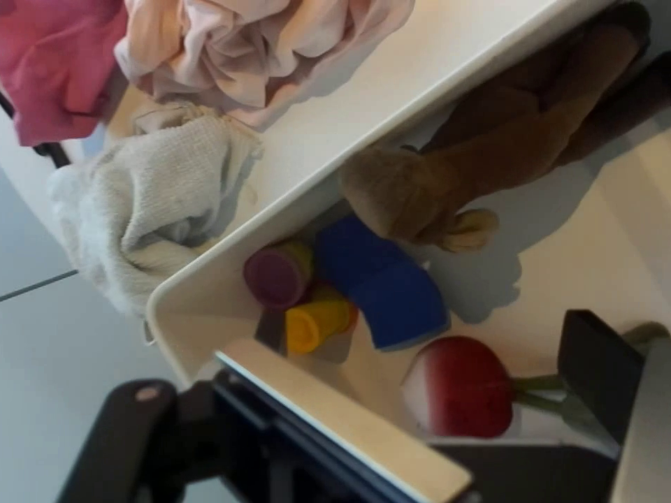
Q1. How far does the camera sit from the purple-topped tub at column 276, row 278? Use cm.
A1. I'd say 40.3 cm.

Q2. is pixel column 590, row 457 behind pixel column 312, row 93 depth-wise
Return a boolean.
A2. False

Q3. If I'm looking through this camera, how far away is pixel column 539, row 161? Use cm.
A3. Its depth is about 26.4 cm.

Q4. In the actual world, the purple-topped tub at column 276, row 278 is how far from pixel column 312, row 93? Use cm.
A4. roughly 15.3 cm

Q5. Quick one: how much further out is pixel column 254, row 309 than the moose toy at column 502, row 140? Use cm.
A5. It's 15.3 cm deeper.

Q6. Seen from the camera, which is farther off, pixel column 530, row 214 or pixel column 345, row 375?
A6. Pixel column 345, row 375 is farther.

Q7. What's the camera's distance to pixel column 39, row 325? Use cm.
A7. About 79.2 cm.

